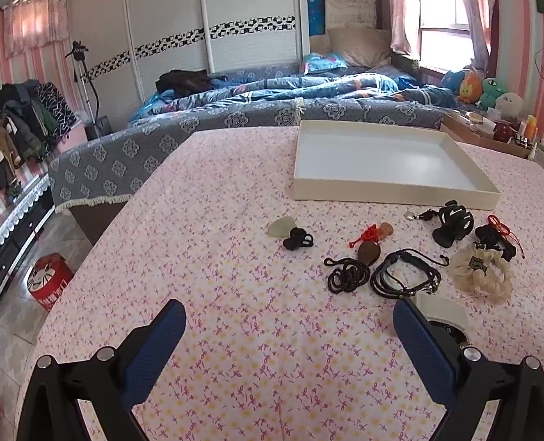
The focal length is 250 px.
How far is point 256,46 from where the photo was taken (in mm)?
2234

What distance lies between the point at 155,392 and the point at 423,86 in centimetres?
227.4

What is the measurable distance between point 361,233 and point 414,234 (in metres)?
0.07

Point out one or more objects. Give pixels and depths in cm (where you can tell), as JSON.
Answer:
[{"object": "coiled black cord necklace", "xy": [348, 275]}, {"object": "shallow white rectangular tray", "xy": [395, 195], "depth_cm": 31.1}]

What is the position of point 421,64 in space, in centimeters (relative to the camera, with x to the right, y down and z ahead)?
(124.3, -136.1, 158.1)

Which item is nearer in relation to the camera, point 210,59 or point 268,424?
point 268,424

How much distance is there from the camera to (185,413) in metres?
0.15

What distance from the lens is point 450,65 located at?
1383 mm

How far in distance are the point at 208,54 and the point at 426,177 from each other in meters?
2.76

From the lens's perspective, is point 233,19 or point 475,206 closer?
point 475,206

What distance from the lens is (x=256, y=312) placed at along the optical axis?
0.22 metres

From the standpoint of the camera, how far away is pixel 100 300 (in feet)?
0.78

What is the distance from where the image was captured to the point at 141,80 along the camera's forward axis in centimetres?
243.5

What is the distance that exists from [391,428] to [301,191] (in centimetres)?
28.7

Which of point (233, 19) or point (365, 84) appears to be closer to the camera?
point (365, 84)

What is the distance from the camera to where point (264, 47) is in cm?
223.7

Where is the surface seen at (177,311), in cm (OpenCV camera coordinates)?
(-4.2, 3.9, 10.0)

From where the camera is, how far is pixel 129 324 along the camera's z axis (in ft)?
0.70
